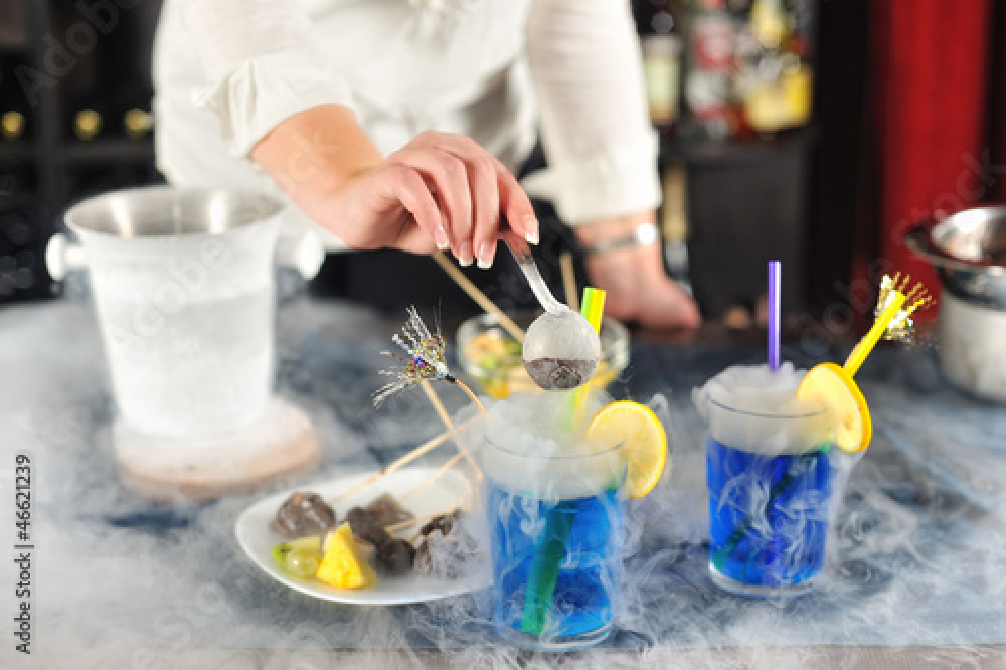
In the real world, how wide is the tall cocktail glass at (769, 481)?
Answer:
Best guess: 3.2 inches.
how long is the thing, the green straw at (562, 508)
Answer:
Somewhere around 7.8 inches.
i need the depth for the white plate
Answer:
Roughly 41.5 inches from the viewpoint.
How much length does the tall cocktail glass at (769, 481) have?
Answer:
Probably 5.4 inches.
